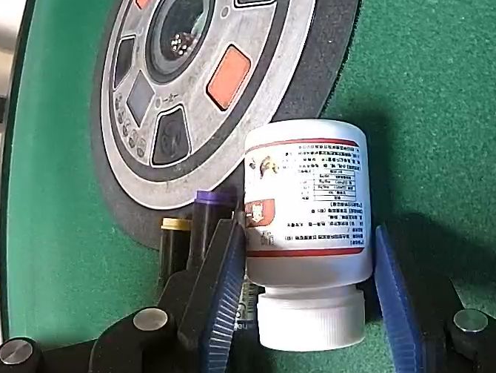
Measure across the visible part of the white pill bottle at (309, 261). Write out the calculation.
Physical size ≈ 6.3 cm
Endpoints: (304, 119), (313, 351)
Apparent size = √((313 − 304)² + (351 − 119)²) = 232 px
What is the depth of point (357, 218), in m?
0.12
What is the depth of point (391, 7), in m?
0.15
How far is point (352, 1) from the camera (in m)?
0.16
